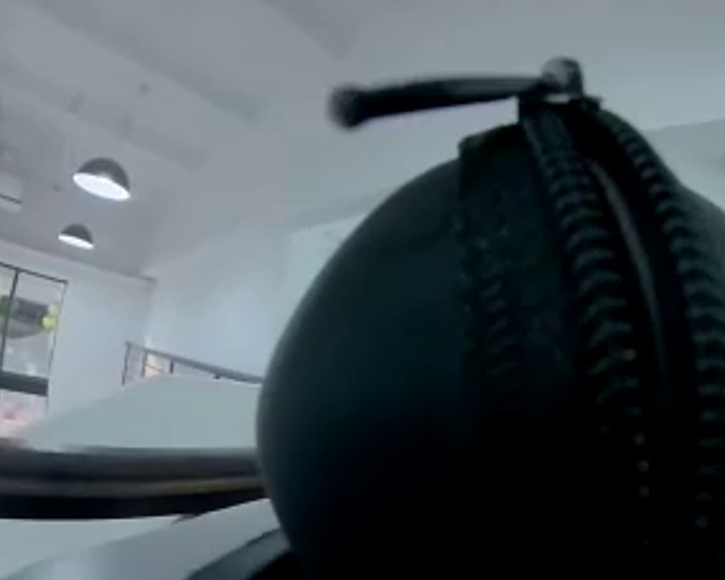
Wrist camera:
the surface at (138,357) z-depth ... 5.5 meters
the surface at (461,3) z-depth ... 2.1 meters
the surface at (716,120) z-depth ... 0.9 meters
the surface at (161,413) z-depth ... 1.8 meters
the surface at (148,146) z-depth ... 4.3 meters
the surface at (319,1) z-depth ... 2.6 meters
the surface at (169,253) distance from viewpoint ... 4.9 meters
the surface at (148,146) ↔ the surface at (138,357) distance ... 2.9 meters
